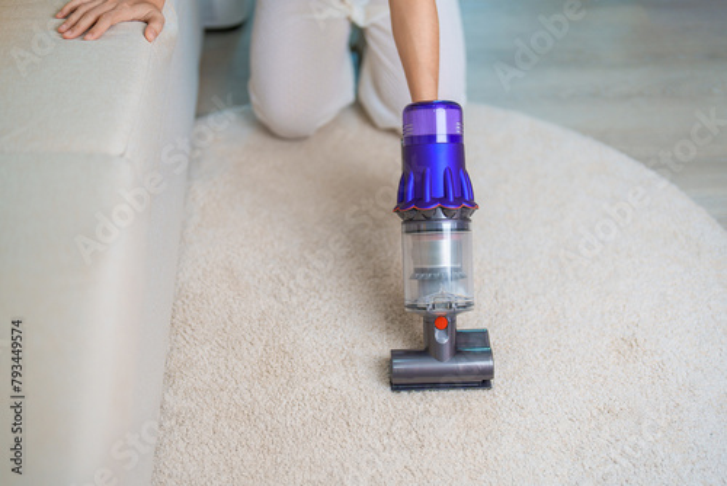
Tell me how far into the scene the spot at pixel (428,175) sits, measured from the camera. I need it in cm.
Answer: 145
is the cordless vacuum cleaner at (438,255) further away than 80 centimeters from cam
Answer: Yes
Estimate the camera's range to the spot at pixel (26,141). I need it in cm.
Answer: 126
